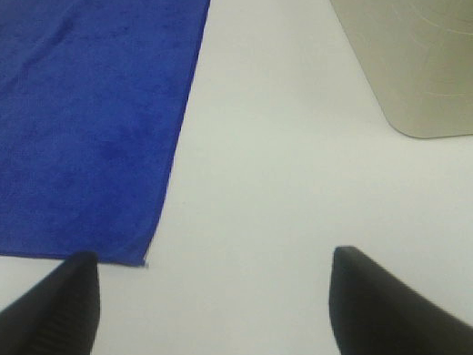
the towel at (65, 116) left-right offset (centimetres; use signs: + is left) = 15
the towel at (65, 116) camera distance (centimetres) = 49
